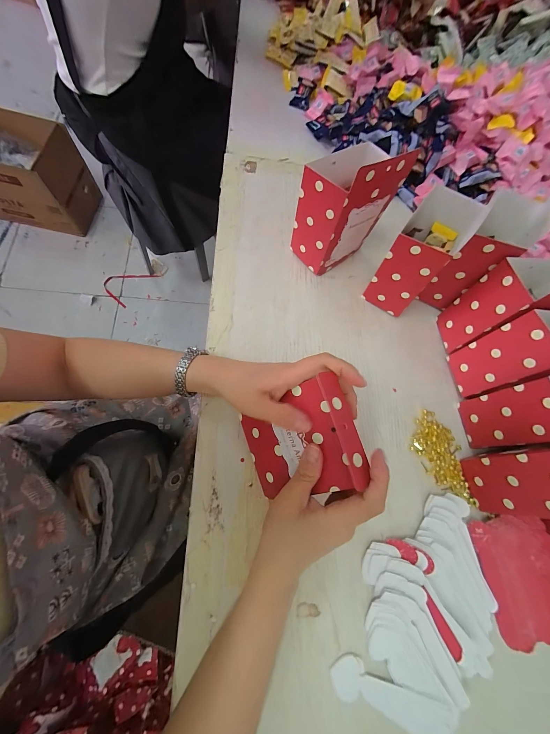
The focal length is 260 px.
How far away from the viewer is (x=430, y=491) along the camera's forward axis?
0.33m

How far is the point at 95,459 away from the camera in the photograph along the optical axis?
33.4cm

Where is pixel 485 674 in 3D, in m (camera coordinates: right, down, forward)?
(0.224, 0.326, 0.280)

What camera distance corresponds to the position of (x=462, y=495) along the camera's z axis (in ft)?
1.09

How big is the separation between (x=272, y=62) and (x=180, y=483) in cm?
79.1

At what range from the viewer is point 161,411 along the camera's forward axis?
1.535 feet

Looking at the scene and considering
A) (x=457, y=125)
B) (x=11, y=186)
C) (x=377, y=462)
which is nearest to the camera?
(x=377, y=462)

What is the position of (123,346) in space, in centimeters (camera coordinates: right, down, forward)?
(-17.7, -2.4, 30.7)

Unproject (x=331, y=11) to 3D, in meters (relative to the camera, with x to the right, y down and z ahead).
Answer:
(0.111, -0.707, 0.524)

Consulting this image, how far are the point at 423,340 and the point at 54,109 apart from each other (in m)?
2.08

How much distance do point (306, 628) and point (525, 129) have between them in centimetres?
78.5

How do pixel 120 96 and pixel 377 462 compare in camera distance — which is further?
pixel 120 96

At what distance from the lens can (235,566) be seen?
11.07 inches

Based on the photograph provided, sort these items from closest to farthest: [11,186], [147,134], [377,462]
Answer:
[377,462], [147,134], [11,186]

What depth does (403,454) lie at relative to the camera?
340 millimetres

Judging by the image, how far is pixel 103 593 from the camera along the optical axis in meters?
0.34

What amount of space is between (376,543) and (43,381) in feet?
1.34

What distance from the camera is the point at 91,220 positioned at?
115.7 cm

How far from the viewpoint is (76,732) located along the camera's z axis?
1.951ft

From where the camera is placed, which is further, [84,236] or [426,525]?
[84,236]

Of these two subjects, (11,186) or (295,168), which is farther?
(11,186)

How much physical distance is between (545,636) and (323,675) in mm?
257

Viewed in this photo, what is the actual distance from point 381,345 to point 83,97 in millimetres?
763
